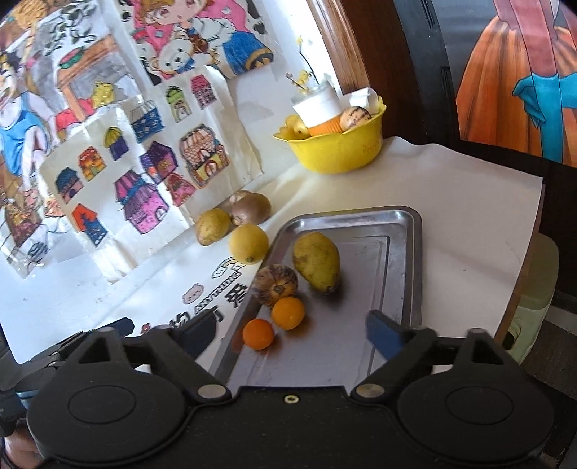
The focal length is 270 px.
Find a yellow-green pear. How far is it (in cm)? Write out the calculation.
Location: (316, 262)
Edge pixels: (297, 238), (338, 282)
Size in the image = √((338 - 297)² + (282 - 238)²) = 60 px
True size ≈ 6.8 cm
Distance from the camera = focal length · true size / size in the image = 270 · 6.8 / 60 = 30.6 cm
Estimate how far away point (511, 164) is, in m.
0.502
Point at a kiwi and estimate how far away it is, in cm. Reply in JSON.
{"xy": [251, 208], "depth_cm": 43.2}
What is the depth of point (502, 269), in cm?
22.5
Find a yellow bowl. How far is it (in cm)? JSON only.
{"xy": [339, 152], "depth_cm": 41.8}
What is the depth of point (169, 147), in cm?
40.4
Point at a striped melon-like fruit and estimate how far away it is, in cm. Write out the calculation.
Location: (276, 285)
Edge pixels: (253, 294), (295, 273)
Size in the image = √((295 - 253)² + (294 - 273)²) = 47 px
True size ≈ 5.1 cm
Distance from the camera = focal length · true size / size in the image = 270 · 5.1 / 47 = 29.3 cm
